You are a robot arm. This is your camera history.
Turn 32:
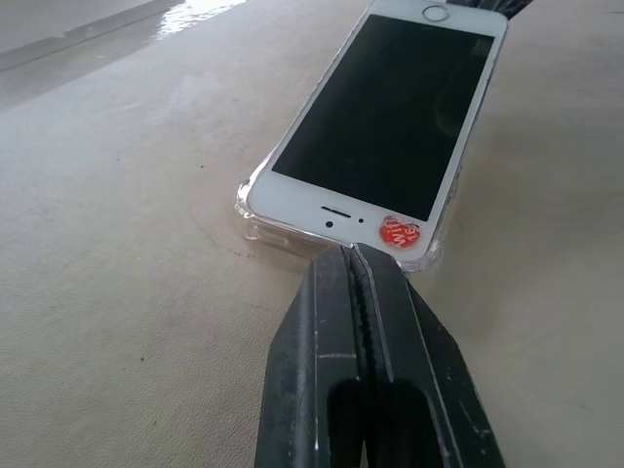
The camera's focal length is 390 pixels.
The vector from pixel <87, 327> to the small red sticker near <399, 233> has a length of 3.4in.
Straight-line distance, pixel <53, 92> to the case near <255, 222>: 5.1in.
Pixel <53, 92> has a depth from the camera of 6.8in.
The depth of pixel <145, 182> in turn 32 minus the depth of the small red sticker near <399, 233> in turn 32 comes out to 0.9in.
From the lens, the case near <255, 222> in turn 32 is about 4.6in away.
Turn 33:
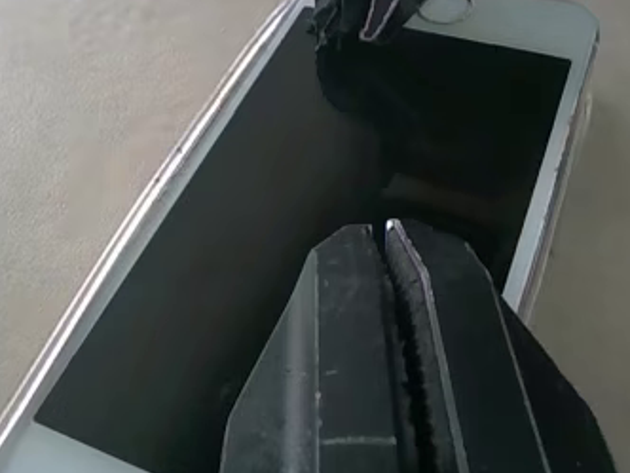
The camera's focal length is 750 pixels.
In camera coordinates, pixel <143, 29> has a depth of 6.1in.
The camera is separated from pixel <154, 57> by 5.9in.
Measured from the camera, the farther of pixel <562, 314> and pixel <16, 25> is pixel <16, 25>.
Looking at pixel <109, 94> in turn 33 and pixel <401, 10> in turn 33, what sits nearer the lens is pixel <401, 10> in turn 33.
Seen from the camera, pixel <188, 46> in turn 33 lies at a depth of 6.0in.
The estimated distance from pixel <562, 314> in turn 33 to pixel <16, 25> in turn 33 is 4.7in.
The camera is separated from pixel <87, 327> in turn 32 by 3.8in.
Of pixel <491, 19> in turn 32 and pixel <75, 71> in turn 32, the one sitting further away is pixel <75, 71> in turn 32.
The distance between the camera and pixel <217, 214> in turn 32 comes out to 5.0in.
